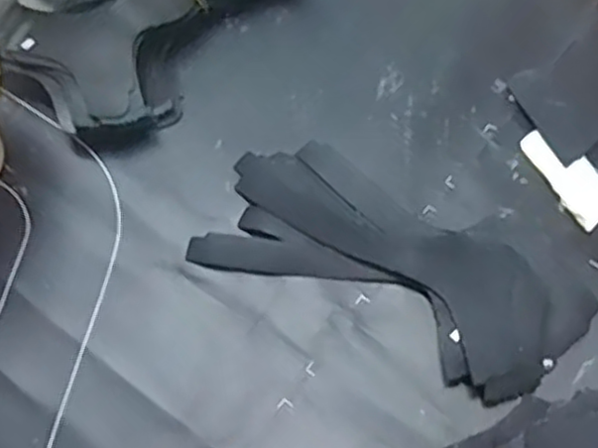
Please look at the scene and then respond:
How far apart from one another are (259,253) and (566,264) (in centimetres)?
17.3

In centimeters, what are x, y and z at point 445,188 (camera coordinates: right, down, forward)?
(8.9, -2.1, 43.5)

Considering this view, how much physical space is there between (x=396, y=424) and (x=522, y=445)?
63 mm

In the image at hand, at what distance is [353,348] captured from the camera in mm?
390

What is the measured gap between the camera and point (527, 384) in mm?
371

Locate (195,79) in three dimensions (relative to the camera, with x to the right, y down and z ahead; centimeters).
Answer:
(-6.8, -9.5, 48.3)

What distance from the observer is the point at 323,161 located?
431mm

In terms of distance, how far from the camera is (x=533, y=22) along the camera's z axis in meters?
0.486

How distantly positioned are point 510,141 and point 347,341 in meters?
0.164

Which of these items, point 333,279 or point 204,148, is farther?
point 204,148

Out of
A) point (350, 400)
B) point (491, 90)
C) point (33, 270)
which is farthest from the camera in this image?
point (491, 90)

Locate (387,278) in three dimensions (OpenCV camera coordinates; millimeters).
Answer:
(49, 30, 402)

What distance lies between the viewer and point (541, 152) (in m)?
0.436

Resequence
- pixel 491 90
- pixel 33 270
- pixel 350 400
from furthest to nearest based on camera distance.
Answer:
pixel 491 90 > pixel 33 270 > pixel 350 400

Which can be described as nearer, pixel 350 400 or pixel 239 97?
pixel 350 400

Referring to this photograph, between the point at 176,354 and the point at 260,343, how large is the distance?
0.045m

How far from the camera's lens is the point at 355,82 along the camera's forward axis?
1.544 ft

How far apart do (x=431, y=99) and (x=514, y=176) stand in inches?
2.87

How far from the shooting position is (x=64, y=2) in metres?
0.491

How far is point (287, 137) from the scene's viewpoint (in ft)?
1.489

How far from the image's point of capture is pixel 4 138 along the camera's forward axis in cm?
45.5

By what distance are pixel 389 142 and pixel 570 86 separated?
124mm
